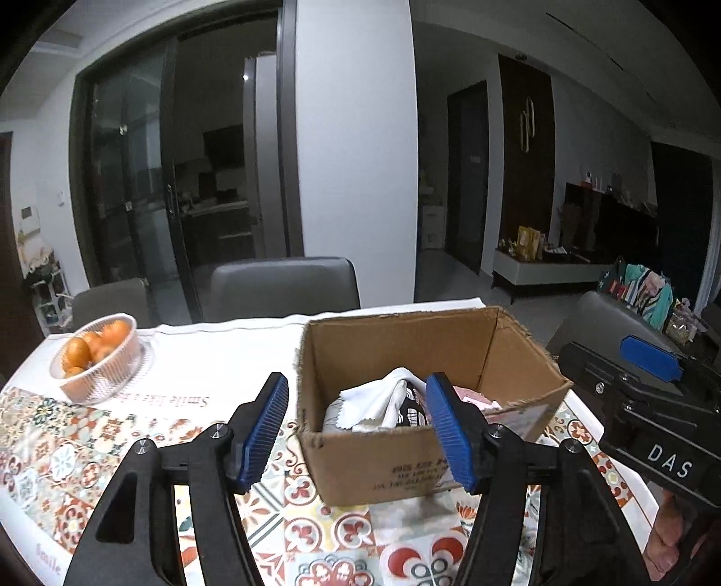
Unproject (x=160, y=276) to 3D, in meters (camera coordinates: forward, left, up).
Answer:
(1.429, 1.247, 0.188)

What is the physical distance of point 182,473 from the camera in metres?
0.060

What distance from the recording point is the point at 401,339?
314 mm

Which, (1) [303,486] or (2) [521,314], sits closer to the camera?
(1) [303,486]

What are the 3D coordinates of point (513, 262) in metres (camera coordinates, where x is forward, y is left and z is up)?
(2.065, -1.321, 0.377)

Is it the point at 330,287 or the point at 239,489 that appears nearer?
the point at 239,489

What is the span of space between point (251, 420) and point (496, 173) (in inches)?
108.58

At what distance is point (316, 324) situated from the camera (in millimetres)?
295

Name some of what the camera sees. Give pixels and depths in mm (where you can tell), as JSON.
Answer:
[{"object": "white cloth", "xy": [378, 398], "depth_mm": 234}, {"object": "cardboard box", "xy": [376, 460], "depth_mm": 187}, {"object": "table", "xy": [67, 450]}]

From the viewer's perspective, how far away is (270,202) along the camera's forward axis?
138.7 centimetres

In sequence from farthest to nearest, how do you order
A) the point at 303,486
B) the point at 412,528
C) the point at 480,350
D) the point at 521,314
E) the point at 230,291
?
1. the point at 521,314
2. the point at 230,291
3. the point at 480,350
4. the point at 303,486
5. the point at 412,528

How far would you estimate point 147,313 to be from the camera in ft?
1.981

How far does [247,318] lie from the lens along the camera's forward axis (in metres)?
0.607

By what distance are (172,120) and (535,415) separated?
5.977 feet

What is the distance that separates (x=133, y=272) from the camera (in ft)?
4.510

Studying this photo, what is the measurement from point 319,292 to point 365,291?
913mm

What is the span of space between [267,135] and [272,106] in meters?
0.168

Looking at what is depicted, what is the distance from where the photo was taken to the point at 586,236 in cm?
227.2
